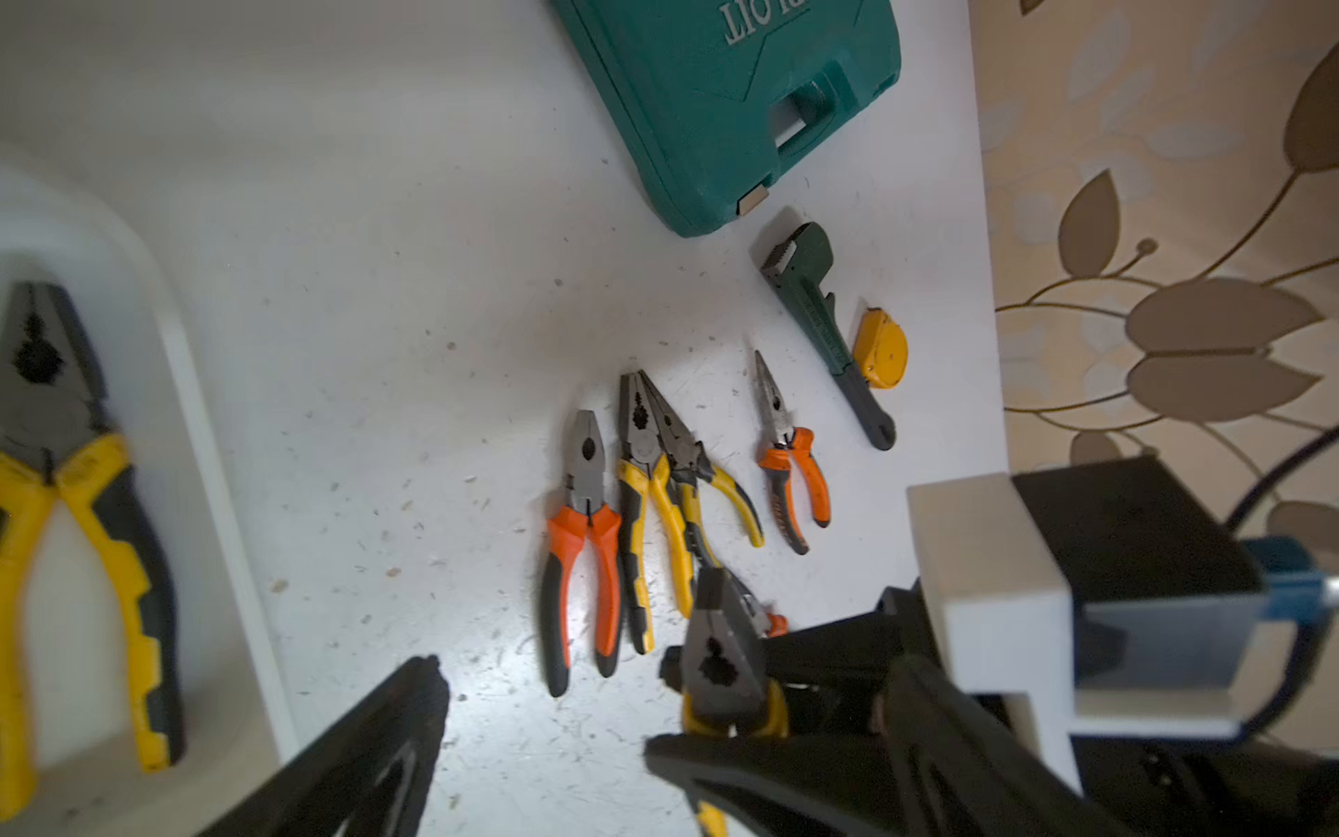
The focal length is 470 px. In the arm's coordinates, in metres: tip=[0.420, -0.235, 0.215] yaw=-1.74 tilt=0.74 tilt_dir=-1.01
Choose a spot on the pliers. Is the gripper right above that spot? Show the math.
Pliers: at (583, 515)
Where the gripper would land: (468, 512)
Error right in the image ≈ 0.061 m
Error up in the image ≈ -0.006 m
Image right, in the arm's axes = (cos(yaw), sin(yaw)) = (cos(-1.74), sin(-1.74)) = (-0.168, -0.986)
Image up, in the arm's axes = (-sin(yaw), cos(yaw)) = (0.986, -0.168)
Move = error right × image right + error up × image up = 0.061 × (-0.168, -0.986) + (-0.006) × (0.986, -0.168) = (-0.016, -0.059) m
Goal = tip + move = (0.420, -0.235) + (-0.016, -0.059) = (0.404, -0.294) m
Length of the move = √((-0.016)² + (-0.059)²) = 0.061 m
Lined up (within 0.02 m)? 0.061 ≥ 0.02, so no
